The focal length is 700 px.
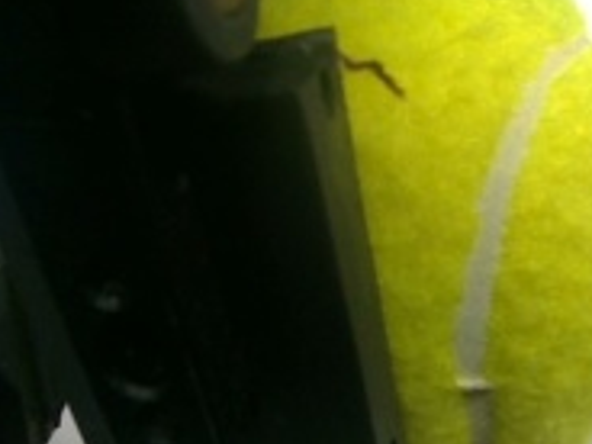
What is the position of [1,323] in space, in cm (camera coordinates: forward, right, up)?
(6.8, -2.8, -1.0)

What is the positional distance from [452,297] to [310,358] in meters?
0.012

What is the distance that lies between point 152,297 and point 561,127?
0.103 ft

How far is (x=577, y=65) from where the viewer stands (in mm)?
50

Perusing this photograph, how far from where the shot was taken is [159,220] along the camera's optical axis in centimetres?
4.8

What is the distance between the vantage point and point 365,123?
0.155ft

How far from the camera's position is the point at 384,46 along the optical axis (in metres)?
0.048

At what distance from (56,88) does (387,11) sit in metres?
0.023

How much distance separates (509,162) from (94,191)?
2.8cm

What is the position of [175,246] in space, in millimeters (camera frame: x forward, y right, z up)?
(50, -9, -2)

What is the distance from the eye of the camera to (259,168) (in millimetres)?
47

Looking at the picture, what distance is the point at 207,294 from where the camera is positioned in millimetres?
52

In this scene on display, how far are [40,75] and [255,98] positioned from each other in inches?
0.54

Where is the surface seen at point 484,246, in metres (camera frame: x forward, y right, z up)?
(0.048, 0.013, -0.002)

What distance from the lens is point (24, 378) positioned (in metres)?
0.071

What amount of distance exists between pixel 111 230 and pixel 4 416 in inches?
1.35

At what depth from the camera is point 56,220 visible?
0.049m

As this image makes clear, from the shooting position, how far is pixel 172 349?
2.10 inches
